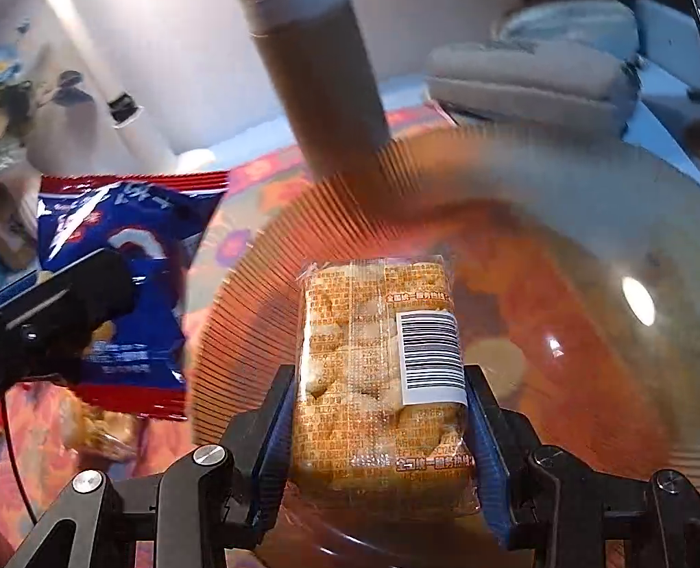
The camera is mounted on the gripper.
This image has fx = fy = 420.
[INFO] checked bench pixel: Not in this picture
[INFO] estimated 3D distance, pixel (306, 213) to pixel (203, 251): 0.17 m
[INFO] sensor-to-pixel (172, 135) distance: 0.55 m
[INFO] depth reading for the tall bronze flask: 0.24 m
